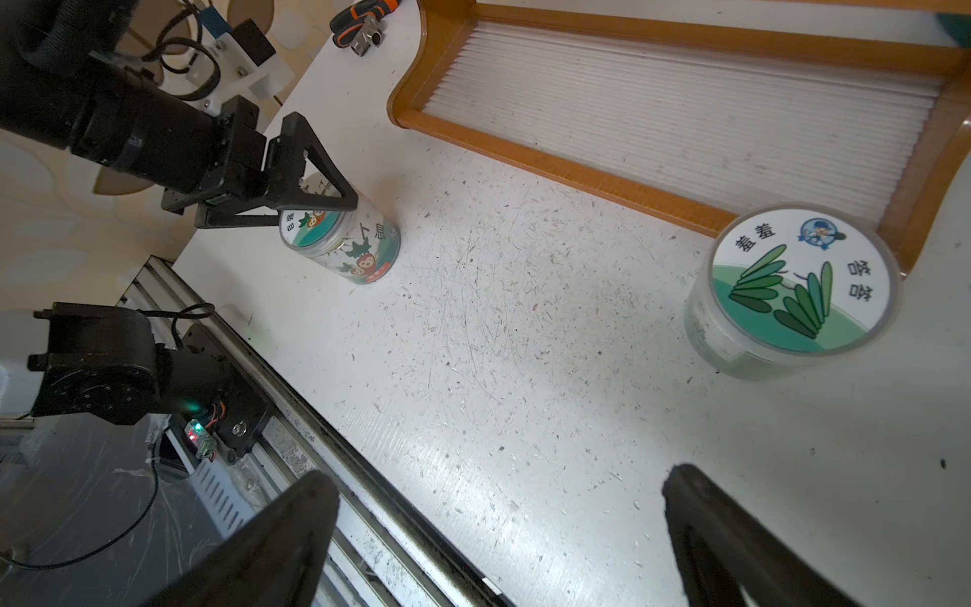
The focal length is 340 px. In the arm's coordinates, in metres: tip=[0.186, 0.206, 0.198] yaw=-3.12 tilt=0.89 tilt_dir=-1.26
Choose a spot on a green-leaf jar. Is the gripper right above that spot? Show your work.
Green-leaf jar: pixel (798, 283)
Going straight down, the gripper lands at: (575, 461)
Error right in the picture ≈ 0.132 m
Error up in the picture ≈ 0.085 m
Picture right, in the arm's axes = (cos(yaw), sin(yaw)) = (cos(-3.12), sin(-3.12)) = (-1.000, -0.022)
Picture up, in the arm's axes = (-sin(yaw), cos(yaw)) = (0.022, -1.000)
Move = error right · picture right + error up · picture up = 0.132 · (-1.000, -0.022) + 0.085 · (0.022, -1.000) = (-0.130, -0.088) m
Target = tip + move = (0.186, 0.206) + (-0.130, -0.088) = (0.056, 0.118) m
Distance to move = √((-0.130)² + (-0.088)²) = 0.157 m
Lined up (within 0.02 m)? 0.157 ≥ 0.02, so no
